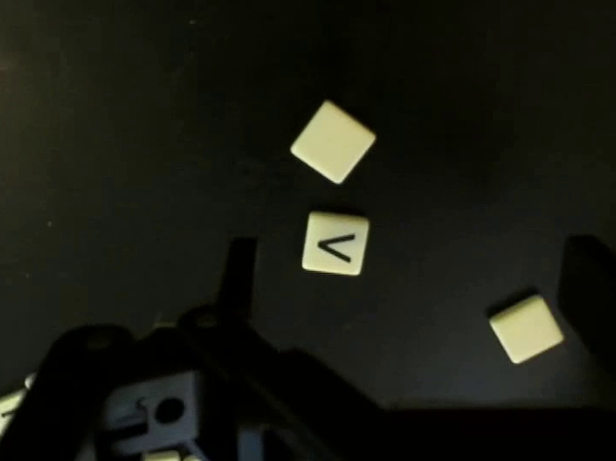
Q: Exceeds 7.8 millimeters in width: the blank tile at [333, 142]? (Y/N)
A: Y
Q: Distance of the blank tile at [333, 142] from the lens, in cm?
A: 19.1 centimeters
